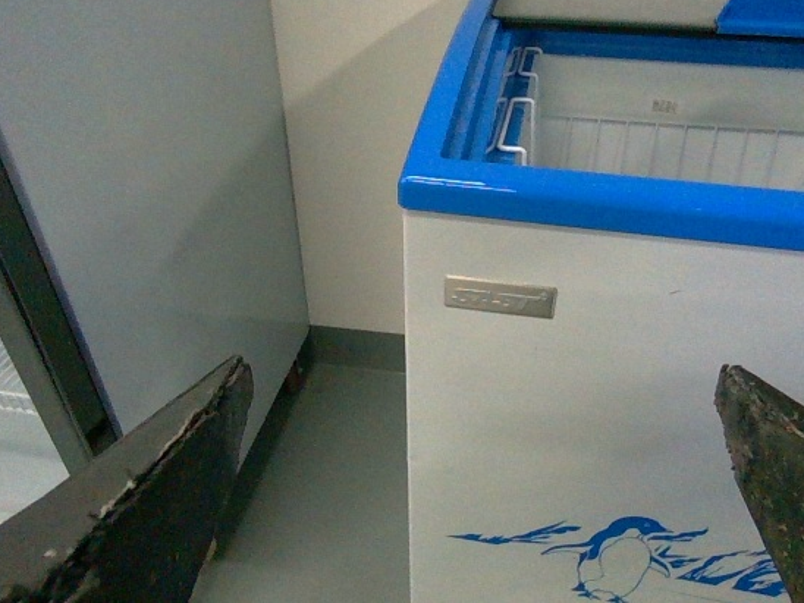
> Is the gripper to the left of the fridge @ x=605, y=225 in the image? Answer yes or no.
Yes.
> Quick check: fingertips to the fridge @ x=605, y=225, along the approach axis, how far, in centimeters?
Around 21.5 cm.
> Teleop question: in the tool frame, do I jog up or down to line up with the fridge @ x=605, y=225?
Down.
